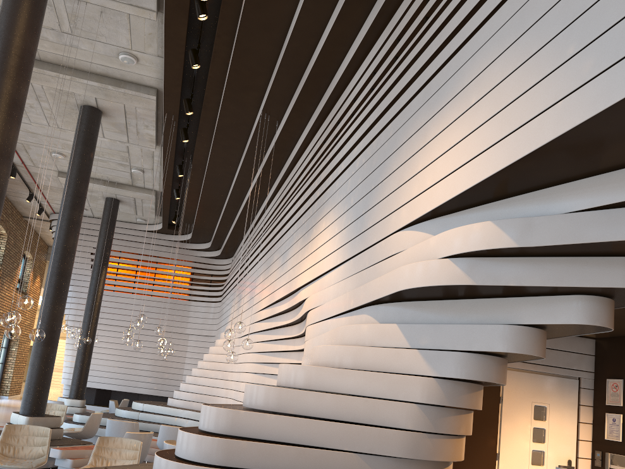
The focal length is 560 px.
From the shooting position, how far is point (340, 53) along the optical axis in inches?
260

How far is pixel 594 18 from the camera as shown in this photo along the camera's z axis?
8.35ft

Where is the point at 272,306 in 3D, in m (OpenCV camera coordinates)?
(-0.63, 1.14, 8.76)

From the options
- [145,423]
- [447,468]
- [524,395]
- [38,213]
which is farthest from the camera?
[38,213]

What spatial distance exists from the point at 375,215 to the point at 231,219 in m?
9.70

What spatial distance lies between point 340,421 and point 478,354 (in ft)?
3.43

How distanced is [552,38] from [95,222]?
16.8 meters

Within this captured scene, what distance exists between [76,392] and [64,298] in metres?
5.54

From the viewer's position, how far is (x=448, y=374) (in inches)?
138

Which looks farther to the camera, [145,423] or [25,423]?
[145,423]

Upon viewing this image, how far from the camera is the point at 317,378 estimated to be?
3872 mm

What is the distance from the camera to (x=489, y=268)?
3284 millimetres

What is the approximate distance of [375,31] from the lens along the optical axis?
5.87 m

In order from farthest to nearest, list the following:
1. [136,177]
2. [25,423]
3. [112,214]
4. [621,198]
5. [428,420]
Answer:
[112,214] → [136,177] → [25,423] → [428,420] → [621,198]

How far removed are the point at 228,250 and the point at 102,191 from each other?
3.93 meters

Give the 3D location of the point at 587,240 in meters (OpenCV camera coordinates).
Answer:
(1.40, 0.03, 2.88)

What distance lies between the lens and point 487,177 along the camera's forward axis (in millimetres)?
3152

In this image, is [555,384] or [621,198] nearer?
[621,198]

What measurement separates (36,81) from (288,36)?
4.91 meters

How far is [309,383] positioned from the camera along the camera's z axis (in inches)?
153

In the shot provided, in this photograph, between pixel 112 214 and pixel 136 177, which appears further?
pixel 112 214

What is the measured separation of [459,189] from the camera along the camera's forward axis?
11.2ft

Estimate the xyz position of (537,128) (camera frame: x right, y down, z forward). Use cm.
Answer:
(109, -51, 278)
